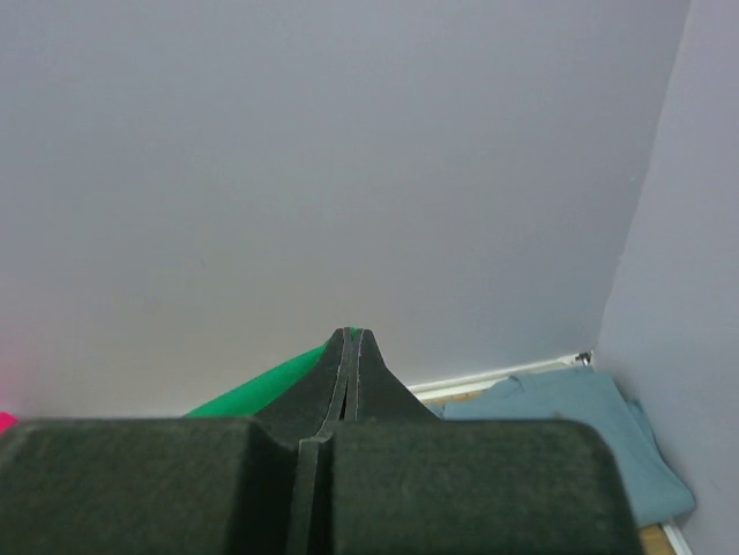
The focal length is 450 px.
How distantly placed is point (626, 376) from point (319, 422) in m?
0.710

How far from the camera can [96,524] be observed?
30mm

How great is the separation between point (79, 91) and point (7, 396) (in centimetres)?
53.3

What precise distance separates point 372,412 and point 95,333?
65.4cm

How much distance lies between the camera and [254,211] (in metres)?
0.508

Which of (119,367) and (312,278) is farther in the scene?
(119,367)

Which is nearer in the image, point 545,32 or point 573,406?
point 545,32

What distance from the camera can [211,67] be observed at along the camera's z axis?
0.404m

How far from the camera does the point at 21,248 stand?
0.511 meters

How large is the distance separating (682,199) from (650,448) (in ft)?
1.094

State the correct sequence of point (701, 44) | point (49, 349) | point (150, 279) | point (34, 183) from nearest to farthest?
point (701, 44) < point (34, 183) < point (150, 279) < point (49, 349)

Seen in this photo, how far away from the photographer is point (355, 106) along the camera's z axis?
440mm

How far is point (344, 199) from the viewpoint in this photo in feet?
1.672

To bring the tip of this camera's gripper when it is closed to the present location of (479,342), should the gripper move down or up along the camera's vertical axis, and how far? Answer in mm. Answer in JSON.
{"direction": "down", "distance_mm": 79}

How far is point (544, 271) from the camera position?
617mm

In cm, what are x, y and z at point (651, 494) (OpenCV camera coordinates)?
(34.8, 26.7, 55.8)

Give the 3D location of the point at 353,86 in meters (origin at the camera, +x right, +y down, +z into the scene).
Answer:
(-0.018, -0.183, 0.427)

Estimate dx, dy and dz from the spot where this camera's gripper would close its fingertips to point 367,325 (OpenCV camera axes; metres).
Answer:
(-0.001, 0.046, 0.506)

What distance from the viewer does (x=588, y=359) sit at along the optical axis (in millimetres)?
767

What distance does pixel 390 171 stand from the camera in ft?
1.612

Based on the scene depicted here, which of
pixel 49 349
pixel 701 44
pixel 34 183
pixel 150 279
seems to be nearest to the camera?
pixel 701 44

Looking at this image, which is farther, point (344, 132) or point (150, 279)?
point (150, 279)

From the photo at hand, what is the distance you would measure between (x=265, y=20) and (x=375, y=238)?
25.8cm

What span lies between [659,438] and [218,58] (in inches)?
27.50

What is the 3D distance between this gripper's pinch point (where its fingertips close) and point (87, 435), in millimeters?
116

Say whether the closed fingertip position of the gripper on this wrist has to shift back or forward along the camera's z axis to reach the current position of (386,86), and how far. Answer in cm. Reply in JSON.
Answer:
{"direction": "forward", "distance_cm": 28.1}

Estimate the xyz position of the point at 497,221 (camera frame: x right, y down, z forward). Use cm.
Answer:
(15.1, -7.1, 55.1)
